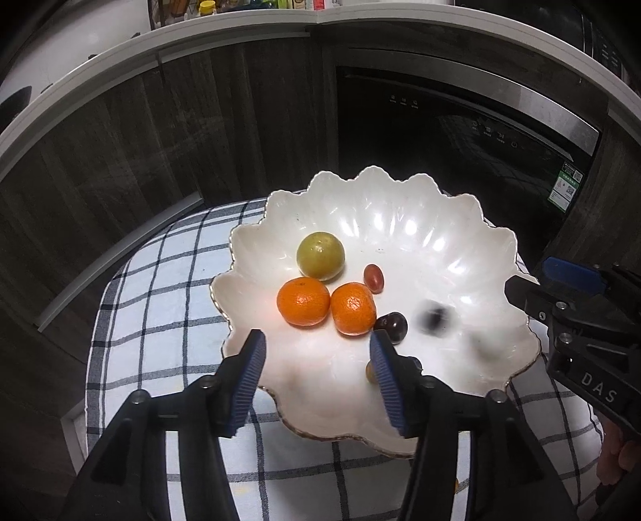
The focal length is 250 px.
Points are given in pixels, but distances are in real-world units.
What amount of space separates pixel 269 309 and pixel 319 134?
591 millimetres

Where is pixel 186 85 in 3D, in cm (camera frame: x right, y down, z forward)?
(-25.4, -36.2, 32.0)

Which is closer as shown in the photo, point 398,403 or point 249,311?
point 398,403

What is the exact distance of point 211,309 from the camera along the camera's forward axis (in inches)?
9.65

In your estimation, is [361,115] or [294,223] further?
[361,115]

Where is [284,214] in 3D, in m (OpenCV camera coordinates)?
(-0.036, -0.063, 0.257)

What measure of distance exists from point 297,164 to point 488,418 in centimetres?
69.6

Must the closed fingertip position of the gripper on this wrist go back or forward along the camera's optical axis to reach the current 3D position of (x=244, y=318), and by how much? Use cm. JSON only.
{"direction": "forward", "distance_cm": 6.0}

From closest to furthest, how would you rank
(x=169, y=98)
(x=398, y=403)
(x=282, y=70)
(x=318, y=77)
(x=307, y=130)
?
1. (x=398, y=403)
2. (x=169, y=98)
3. (x=282, y=70)
4. (x=318, y=77)
5. (x=307, y=130)

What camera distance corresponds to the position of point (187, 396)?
6.6 cm

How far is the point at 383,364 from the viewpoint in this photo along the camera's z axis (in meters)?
0.096

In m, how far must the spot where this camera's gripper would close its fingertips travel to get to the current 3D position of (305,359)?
0.079

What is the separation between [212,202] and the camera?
1.776ft

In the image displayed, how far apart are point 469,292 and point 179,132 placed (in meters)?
0.554

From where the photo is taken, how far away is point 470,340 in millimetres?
192

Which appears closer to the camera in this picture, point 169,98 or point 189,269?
point 189,269

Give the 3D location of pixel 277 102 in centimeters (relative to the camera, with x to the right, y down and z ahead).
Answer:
(-9.6, -40.8, 48.0)

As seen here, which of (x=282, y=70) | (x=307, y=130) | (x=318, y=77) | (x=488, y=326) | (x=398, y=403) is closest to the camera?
(x=398, y=403)

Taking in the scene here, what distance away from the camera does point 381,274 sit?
23.7cm

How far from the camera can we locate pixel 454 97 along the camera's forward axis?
12.51 inches

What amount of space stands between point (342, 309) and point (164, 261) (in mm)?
254

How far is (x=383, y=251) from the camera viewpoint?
274 mm

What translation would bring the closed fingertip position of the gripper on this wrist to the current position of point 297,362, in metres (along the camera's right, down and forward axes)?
(-0.017, 0.039, 0.063)

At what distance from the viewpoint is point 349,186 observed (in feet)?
0.901

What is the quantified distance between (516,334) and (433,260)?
0.129 metres

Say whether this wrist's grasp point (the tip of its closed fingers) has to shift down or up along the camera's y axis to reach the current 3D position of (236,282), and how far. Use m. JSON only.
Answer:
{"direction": "up", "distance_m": 0.027}

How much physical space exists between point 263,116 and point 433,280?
0.510 meters
